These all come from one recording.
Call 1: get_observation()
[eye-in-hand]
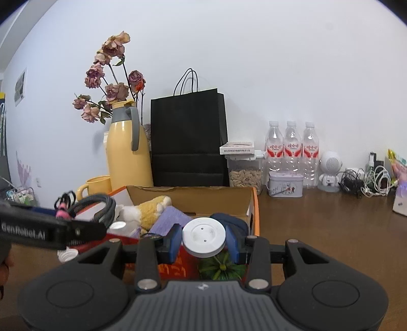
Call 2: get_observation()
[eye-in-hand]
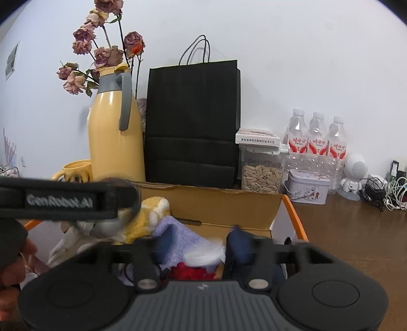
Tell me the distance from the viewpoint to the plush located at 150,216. Approx. 24.4 cm.
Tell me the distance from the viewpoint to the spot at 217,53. Approx. 47.1 cm.
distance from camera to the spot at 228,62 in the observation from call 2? Approx. 37.3 cm.
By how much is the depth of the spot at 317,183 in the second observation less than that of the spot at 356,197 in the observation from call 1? 6.5 cm.
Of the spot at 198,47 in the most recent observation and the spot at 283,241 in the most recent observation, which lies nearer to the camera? The spot at 283,241 in the most recent observation.
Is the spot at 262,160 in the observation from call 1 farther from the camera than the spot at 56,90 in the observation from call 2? No.
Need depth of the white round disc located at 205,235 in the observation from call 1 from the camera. Approx. 12.4 cm.
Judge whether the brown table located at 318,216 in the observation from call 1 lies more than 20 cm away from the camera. Yes.
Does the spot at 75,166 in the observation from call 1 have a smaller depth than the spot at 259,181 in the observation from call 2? No.
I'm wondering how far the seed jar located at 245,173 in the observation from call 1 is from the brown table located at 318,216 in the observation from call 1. Approx. 24.4 cm.
